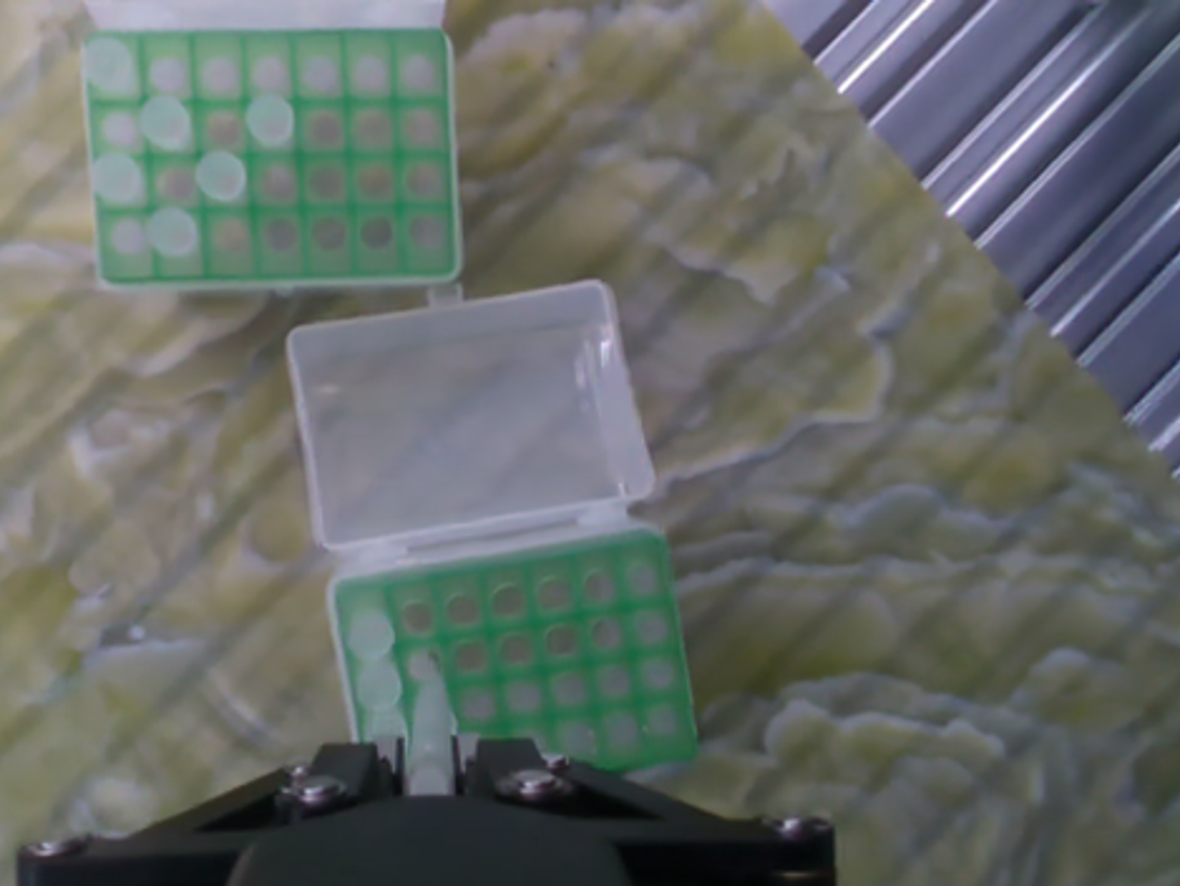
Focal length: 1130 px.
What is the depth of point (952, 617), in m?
0.564
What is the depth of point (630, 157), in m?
0.532
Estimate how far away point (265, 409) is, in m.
0.527
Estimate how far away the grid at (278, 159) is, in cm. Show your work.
Real size ≈ 12.0 cm
Edges: (92, 162), (455, 157)
Size in the image = √((455 − 92)² + (162 − 157)²) = 363 px
Depth = focal length × real size ÷ size in the image = 1130 × 12.0 ÷ 363 = 37.4 cm
